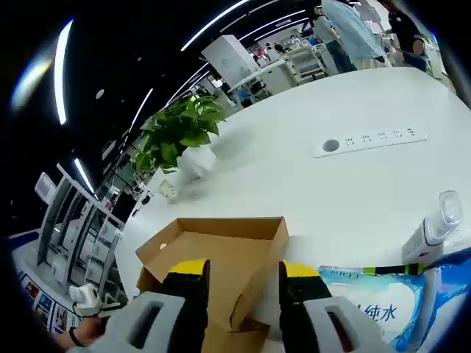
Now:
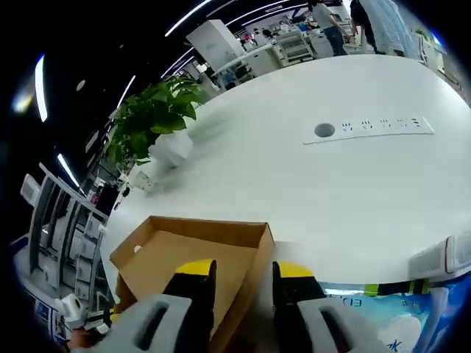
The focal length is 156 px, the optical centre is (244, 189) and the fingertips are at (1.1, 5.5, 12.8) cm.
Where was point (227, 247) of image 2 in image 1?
[245, 241]
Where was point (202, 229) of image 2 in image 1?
[226, 226]
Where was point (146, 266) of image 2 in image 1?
[171, 261]
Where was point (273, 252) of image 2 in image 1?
[287, 243]
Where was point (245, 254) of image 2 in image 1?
[260, 246]
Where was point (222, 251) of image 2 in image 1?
[240, 245]
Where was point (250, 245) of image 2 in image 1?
[266, 237]
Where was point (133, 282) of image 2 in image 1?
[158, 274]
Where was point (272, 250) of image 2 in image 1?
[287, 240]
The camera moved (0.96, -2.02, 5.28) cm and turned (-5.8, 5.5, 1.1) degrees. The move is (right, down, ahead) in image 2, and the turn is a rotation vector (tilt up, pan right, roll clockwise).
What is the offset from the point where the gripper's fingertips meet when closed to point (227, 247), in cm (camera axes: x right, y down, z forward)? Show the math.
Same point in image 1: (245, 241)
Lens distortion: small
Without the rotation = (245, 241) rotated by (5.8, -5.5, -1.1) degrees = (231, 224)
Shift in y = 224 - 247 = -23 px
Pixels from centre = 224 - 189 = 35 px
Depth = (focal length * move down - pixels from centre * move ahead) / shift = (156 * (-2.02) - 35 * 5.28) / (-23) = (-315.12 - 184.8) / (-23) = -499.92 / (-23) = 21.7 cm
Right of the camera ~ -2.4 cm
Down from the camera ~ 8.6 cm
From the fingertips = (right, down, depth) - fingertips = (-2.4, 8.6, 21.7) - (1.1, 5.5, 12.8) = (-3.5, 3.1, 8.9) cm
Between the fingers? no
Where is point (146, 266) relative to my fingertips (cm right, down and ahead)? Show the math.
Same point in image 1: (171, 261)
Lens distortion: too large to triangulate
Estimated depth ~ 20.9 cm
Right of the camera ~ -17.2 cm
Down from the camera ~ 13.6 cm
From the fingertips = (right, down, depth) - fingertips = (-17.2, 13.6, 20.9) - (1.1, 5.5, 12.8) = (-18.3, 8.1, 8.1) cm
Between the fingers? no
